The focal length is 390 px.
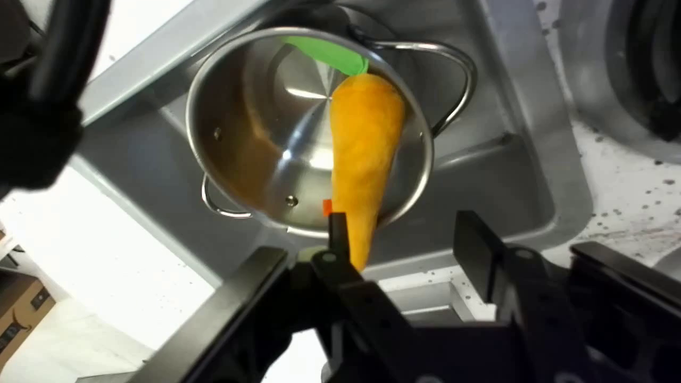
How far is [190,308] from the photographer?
34.1 cm

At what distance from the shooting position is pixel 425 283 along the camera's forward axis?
0.251 m

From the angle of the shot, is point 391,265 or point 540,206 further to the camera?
point 391,265

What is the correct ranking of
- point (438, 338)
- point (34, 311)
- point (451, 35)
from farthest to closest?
point (34, 311), point (451, 35), point (438, 338)

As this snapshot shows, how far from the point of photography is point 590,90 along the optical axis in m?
0.145

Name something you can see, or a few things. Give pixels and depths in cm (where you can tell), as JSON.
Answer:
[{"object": "toy", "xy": [366, 133]}, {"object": "pot", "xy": [229, 165], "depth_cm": 23.3}]

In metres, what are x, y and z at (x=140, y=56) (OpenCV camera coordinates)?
(-0.093, -0.064, 0.183)

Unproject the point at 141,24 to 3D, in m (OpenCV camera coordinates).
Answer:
(-0.091, -0.077, 0.178)

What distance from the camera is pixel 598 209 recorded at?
0.607 ft

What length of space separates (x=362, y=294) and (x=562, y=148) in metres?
0.125

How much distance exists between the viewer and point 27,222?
11.77 inches

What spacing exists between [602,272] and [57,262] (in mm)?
388

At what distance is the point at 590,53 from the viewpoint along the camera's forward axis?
0.449 feet

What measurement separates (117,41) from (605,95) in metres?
0.211

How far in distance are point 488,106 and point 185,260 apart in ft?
0.726

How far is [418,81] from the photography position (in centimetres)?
21.3

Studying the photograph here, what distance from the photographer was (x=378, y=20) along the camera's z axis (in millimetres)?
194

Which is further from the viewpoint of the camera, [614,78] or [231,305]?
[614,78]
